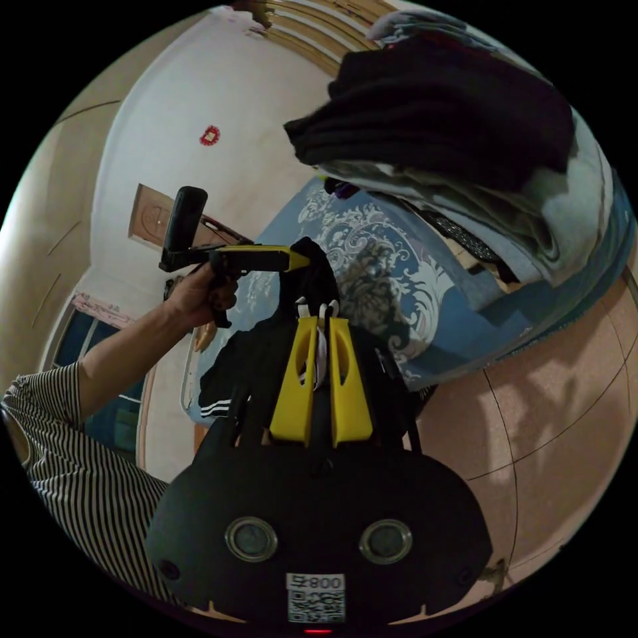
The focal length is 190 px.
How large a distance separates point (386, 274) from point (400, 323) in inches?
7.05

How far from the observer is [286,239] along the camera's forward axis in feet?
4.103

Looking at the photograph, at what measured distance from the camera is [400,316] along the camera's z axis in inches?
19.19

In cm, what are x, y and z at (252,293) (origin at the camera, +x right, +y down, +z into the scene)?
(-50.9, -25.0, 138.8)

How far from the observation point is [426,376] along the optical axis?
445 millimetres

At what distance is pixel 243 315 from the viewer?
4.457 feet

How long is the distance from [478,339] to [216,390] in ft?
4.508

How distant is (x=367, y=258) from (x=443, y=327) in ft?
1.226

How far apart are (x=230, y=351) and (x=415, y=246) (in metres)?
1.169

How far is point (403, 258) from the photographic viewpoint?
536 millimetres

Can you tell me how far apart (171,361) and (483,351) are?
6.057 metres

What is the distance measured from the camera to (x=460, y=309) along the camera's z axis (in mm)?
372

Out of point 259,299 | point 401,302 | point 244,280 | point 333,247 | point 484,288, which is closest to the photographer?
point 484,288

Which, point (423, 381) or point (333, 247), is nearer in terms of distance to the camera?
point (423, 381)

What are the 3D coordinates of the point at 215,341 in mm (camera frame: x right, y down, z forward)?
(-1048, 167, 1753)

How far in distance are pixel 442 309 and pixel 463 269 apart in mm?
135

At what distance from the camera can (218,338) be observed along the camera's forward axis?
1.723 meters

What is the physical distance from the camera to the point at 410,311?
47.0 centimetres

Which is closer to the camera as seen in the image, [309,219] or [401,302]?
[401,302]

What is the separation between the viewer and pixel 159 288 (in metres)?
4.376

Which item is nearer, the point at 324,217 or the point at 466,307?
the point at 466,307

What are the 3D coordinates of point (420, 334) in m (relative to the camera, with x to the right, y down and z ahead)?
(0.261, 0.023, 0.434)

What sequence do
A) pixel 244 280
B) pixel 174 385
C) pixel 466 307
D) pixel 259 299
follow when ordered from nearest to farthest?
1. pixel 466 307
2. pixel 259 299
3. pixel 244 280
4. pixel 174 385
